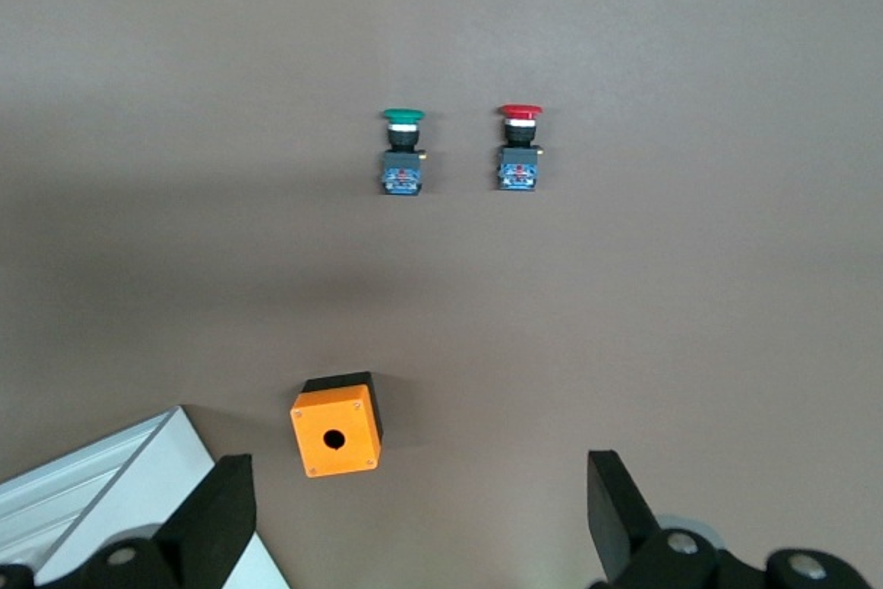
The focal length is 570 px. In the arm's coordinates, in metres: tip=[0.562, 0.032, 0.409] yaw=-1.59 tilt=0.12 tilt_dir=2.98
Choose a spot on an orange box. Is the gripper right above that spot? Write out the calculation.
Orange box: pixel (336, 421)
Where the gripper would land: (450, 220)
Offset right in the picture ≈ -0.113 m
Offset up in the picture ≈ -0.189 m
Picture right, in the arm's axes = (cos(yaw), sin(yaw)) = (cos(-1.59), sin(-1.59)) = (-0.019, -1.000)
Picture up, in the arm's axes = (-sin(yaw), cos(yaw)) = (1.000, -0.019)
Move = offset right × picture right + offset up × picture up = -0.113 × (-0.019, -1.000) + (-0.189) × (1.000, -0.019) = (-0.187, 0.117) m
Target = tip + move = (0.562, 0.032) + (-0.187, 0.117) = (0.375, 0.149) m
Distance to move = √((-0.187)² + 0.117²) = 0.221 m
Lined up (within 0.02 m)? 0.221 ≥ 0.02, so no
